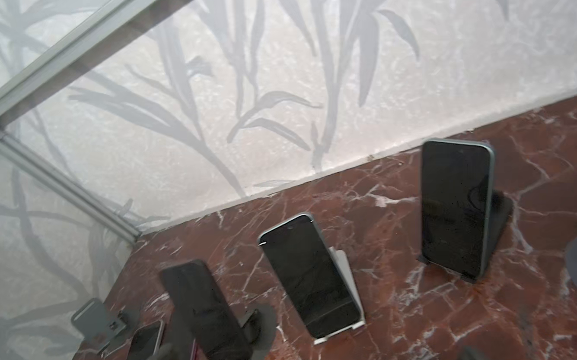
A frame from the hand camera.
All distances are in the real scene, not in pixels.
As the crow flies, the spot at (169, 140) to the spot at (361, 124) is 0.405 m.
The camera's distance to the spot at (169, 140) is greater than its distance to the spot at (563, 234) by 0.353 m.
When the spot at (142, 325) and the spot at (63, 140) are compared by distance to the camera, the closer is the spot at (142, 325).
